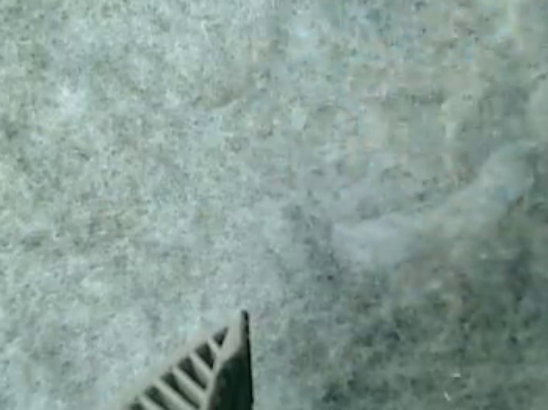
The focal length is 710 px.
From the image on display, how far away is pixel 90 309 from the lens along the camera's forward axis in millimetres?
158

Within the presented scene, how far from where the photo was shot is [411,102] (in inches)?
6.06

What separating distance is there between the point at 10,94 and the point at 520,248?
0.121 m

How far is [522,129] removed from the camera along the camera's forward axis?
148 millimetres

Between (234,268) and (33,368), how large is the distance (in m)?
0.049

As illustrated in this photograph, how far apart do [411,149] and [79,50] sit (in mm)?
81

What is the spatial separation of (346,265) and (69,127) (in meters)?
0.071

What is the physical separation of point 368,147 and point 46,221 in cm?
7.4

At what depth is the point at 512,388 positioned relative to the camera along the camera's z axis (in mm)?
137

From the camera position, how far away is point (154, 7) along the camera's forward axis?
0.556ft

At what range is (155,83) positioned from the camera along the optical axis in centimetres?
16.5

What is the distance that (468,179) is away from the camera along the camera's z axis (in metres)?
0.148

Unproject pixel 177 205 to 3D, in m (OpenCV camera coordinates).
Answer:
(-0.021, 0.000, 0.159)

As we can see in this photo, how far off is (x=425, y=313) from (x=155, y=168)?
0.222 ft

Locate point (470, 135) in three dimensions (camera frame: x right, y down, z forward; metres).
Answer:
(0.042, -0.015, 0.150)

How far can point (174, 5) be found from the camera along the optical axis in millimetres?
168

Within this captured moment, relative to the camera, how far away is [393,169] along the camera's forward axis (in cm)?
15.2

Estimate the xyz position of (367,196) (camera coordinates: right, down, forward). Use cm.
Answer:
(2.0, -0.2, 15.2)
